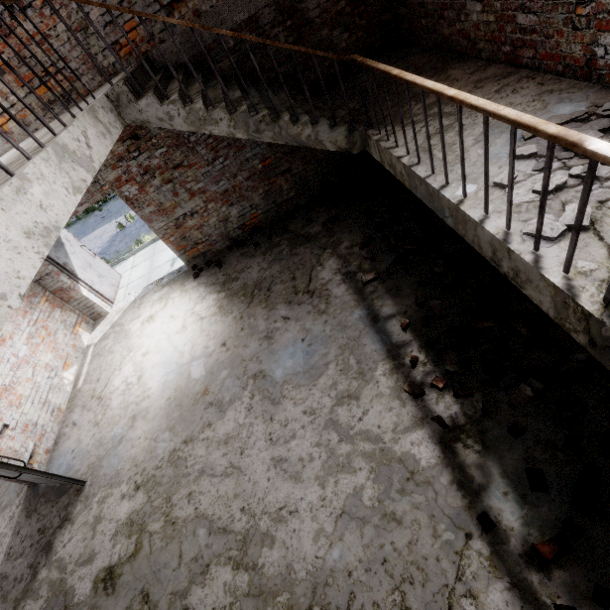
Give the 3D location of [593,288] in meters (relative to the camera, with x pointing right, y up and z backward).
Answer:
(1.61, 0.09, -1.80)

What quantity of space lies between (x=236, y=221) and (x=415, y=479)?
5.94m

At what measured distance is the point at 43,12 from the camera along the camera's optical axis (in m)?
4.36

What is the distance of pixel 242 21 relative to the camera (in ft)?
16.1

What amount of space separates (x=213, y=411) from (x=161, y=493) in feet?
3.97

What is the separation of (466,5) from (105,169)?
5.97 metres

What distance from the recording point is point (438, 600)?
2561mm

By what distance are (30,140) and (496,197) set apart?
540 centimetres

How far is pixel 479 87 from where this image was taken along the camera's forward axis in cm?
359

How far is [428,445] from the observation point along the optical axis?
10.7 feet

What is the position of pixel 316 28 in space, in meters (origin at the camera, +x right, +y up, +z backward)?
(0.19, 4.45, -5.17)

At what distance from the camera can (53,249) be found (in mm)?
7089

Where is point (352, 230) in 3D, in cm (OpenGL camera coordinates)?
(87, 137, -591)

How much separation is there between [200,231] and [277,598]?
634 cm

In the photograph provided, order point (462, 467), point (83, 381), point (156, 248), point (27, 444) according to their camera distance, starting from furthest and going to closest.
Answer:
point (156, 248), point (83, 381), point (27, 444), point (462, 467)

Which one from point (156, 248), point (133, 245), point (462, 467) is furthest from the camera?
point (133, 245)

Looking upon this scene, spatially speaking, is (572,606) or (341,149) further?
(341,149)

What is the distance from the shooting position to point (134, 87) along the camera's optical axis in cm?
356

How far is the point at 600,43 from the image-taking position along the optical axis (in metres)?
2.64

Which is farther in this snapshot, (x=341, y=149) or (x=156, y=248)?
(x=156, y=248)

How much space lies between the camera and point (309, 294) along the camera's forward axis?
17.5ft

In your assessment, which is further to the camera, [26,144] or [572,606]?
[26,144]

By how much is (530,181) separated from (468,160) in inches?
24.9
